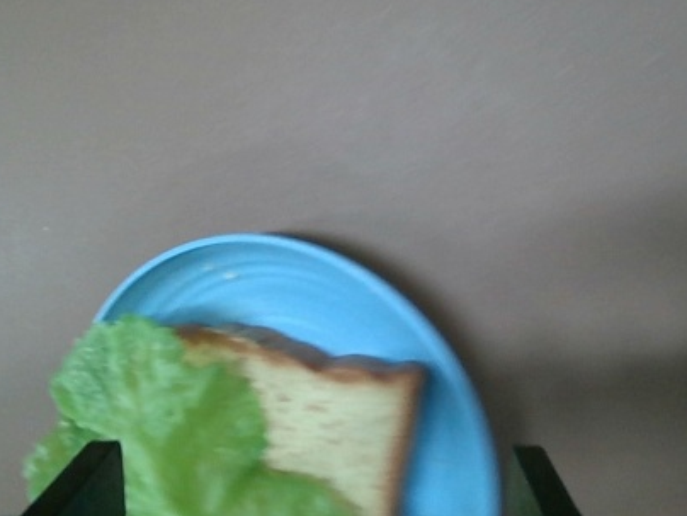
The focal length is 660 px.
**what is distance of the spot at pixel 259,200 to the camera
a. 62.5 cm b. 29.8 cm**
b

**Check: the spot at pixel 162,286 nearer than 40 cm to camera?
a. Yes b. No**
a

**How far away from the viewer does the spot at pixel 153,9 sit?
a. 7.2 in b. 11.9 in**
b

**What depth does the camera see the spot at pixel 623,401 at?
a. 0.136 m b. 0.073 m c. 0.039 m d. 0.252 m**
d

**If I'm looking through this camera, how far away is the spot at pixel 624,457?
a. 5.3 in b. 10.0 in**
b

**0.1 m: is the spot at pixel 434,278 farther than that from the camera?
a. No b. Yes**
b

